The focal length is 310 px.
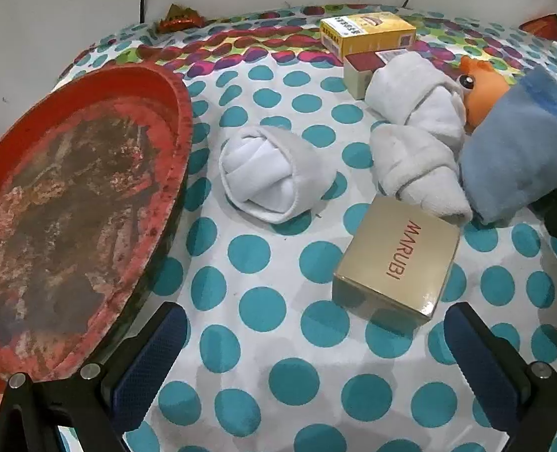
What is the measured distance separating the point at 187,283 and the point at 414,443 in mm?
150

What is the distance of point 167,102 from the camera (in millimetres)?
242

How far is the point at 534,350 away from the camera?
0.384 ft

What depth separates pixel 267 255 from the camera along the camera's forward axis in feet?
0.57

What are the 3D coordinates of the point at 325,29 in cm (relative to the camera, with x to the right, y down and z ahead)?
(4.1, -19.4, 25.5)

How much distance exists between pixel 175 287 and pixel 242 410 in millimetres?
79

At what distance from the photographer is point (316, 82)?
248mm

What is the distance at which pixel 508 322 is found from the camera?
0.13 m

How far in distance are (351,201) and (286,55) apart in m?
0.19

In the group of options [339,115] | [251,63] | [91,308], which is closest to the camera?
[91,308]

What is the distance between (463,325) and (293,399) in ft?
0.29

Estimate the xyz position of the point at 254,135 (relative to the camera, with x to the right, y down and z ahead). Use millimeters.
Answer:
(-14, -48, 158)

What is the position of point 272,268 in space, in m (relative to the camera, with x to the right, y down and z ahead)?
(-0.004, 0.023, 0.169)

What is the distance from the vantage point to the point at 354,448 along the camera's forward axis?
0.12 metres

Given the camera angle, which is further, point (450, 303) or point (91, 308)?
point (91, 308)

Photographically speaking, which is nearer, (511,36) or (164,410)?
(164,410)

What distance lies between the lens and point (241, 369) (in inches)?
5.66

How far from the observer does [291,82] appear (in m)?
0.25

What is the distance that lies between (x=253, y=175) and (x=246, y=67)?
0.17 metres

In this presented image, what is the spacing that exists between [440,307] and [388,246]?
0.06 metres

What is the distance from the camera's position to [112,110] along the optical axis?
0.28 metres

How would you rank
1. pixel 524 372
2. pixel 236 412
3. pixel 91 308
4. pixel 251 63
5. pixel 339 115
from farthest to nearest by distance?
pixel 251 63 → pixel 339 115 → pixel 91 308 → pixel 236 412 → pixel 524 372
